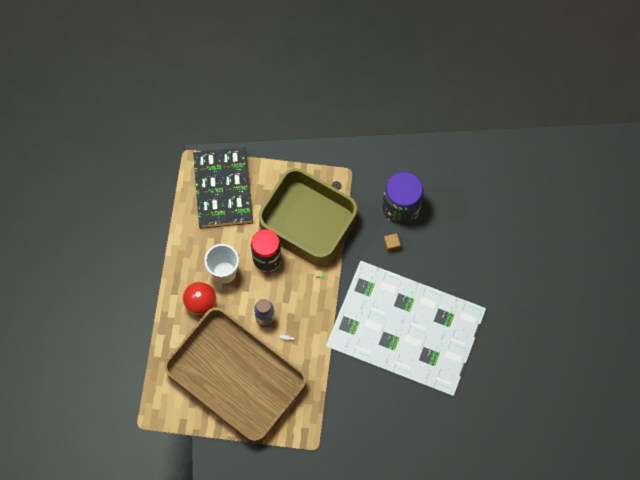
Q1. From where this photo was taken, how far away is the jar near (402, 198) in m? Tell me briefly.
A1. Depth: 2.81 m.

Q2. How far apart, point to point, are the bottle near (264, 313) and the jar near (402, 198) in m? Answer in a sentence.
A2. I get 0.39 m.

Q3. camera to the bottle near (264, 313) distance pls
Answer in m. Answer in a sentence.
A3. It's 2.76 m away.

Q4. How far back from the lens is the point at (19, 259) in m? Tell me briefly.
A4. Close to 3.63 m.

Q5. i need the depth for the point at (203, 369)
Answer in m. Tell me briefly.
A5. About 2.81 m from the camera.

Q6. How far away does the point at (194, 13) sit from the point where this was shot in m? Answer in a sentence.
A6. That's 3.87 m.

